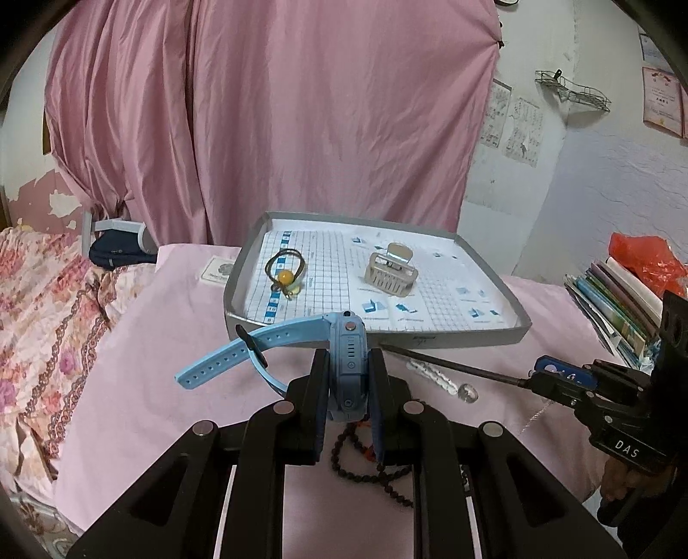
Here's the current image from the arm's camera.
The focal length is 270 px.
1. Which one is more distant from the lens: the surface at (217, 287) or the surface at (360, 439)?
My answer is the surface at (217, 287).
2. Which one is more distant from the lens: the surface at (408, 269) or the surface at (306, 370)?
My answer is the surface at (408, 269).
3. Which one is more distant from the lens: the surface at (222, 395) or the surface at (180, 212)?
My answer is the surface at (180, 212).
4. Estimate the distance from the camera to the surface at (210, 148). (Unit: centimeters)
It's roughly 61.3 cm from the lens.
